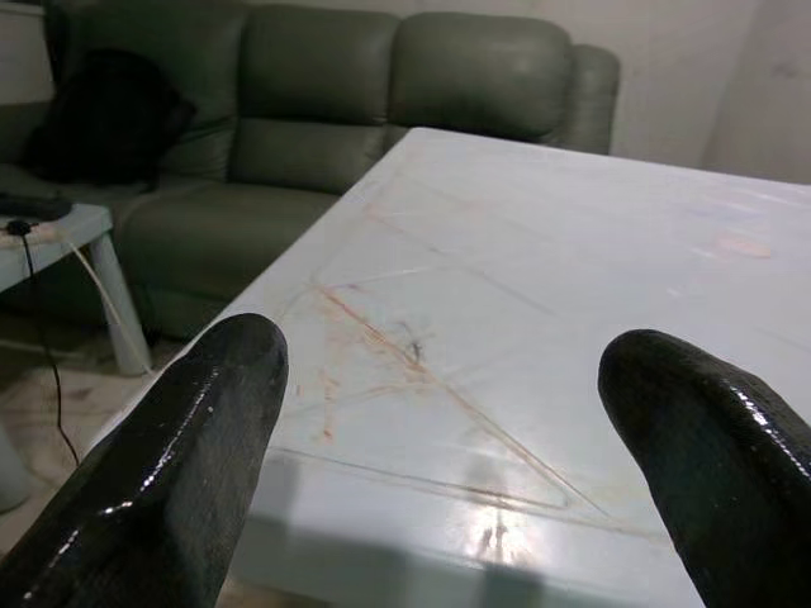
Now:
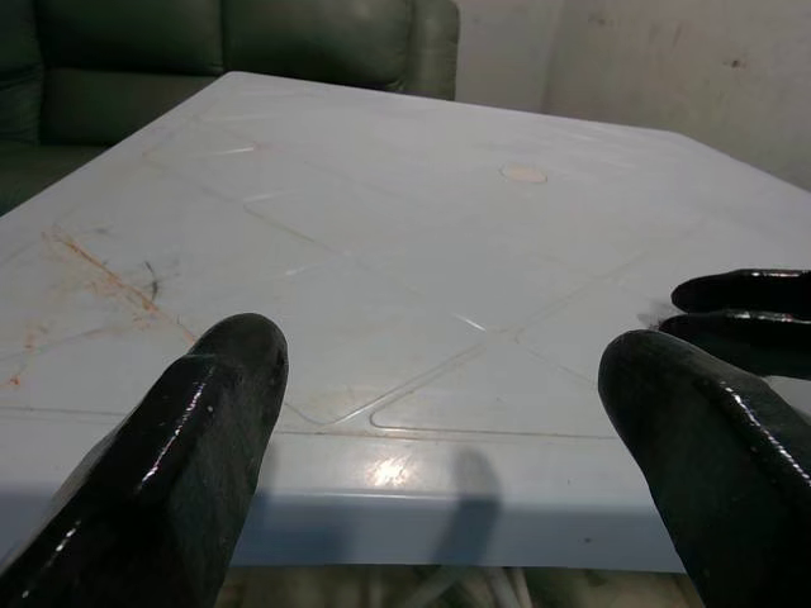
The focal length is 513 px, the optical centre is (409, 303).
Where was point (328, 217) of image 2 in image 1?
[552, 284]
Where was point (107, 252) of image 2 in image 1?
[364, 308]
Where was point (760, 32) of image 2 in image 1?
out of view
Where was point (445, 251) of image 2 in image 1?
[682, 331]
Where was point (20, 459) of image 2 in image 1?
[352, 513]
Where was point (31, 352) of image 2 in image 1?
[331, 405]
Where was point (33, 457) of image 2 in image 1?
[362, 514]
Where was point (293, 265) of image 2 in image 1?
[536, 335]
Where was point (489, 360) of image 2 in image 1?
hidden
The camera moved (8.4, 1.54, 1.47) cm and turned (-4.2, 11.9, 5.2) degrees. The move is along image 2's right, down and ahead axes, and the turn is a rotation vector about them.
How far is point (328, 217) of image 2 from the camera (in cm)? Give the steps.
Same point in image 1: (552, 284)
Lens distortion: small
With the camera's turn undone = (552, 284) rotated by (4.2, -11.9, -5.2) degrees = (439, 240)
Shift in x = 439 - 328 = 111 px
Pixels from centre = 439 - 409 = 30 px
Depth = (focal length * move right - pixels from centre * move ahead) / shift = (513 * 8.4 - 30 * 1.47) / 111 = (4309.2 - 44.1) / 111 = 4265.1 / 111 = 38.4 cm
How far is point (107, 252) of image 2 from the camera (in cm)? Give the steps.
Same point in image 1: (364, 308)
Lens distortion: small
With the camera's turn undone = (364, 308) rotated by (4.2, -11.9, -5.2) degrees = (252, 279)
Shift in x = 252 - 107 = 145 px
Pixels from centre = 252 - 409 = -157 px
Depth = (focal length * move right - pixels from centre * move ahead) / shift = (513 * 8.4 - (-157) * 1.47) / 145 = (4309.2 - (-230.79)) / 145 = 4539.99 / 145 = 31.3 cm
